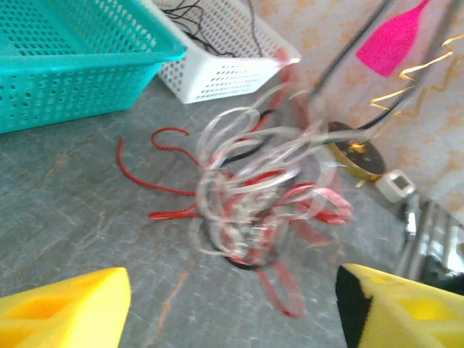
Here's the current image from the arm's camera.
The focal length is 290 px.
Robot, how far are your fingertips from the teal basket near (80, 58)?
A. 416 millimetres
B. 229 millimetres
B
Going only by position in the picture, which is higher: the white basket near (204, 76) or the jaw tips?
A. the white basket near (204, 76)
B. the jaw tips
A
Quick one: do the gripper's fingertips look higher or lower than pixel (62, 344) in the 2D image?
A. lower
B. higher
B
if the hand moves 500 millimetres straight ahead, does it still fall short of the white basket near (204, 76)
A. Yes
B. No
B
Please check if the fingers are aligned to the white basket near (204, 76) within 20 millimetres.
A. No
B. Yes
A
